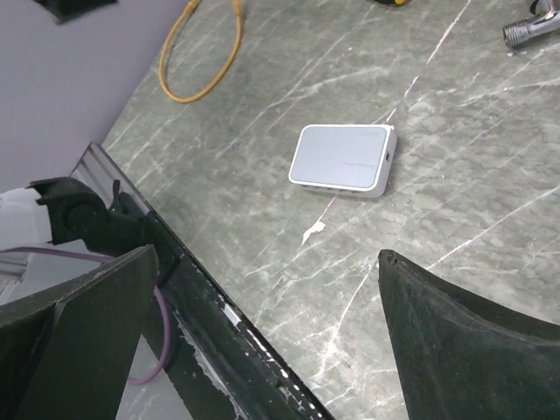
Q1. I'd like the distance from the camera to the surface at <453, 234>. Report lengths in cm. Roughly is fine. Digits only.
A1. 33

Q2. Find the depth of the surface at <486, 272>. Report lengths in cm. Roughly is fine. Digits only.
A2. 30

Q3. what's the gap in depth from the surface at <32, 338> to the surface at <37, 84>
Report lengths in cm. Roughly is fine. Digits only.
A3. 56

